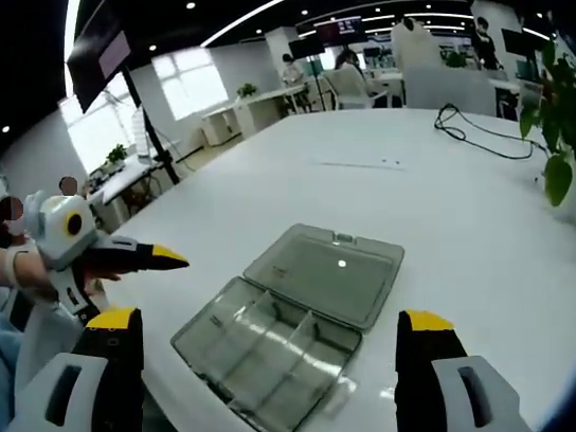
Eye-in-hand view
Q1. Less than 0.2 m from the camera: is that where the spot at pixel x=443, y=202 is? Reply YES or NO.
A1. NO.

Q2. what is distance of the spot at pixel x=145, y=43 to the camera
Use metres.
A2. Around 2.75 m.

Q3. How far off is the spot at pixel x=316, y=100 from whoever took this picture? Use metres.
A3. Around 3.62 m.

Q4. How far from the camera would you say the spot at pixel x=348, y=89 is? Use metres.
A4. Around 1.81 m.

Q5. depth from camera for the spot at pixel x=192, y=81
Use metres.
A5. Around 4.09 m.

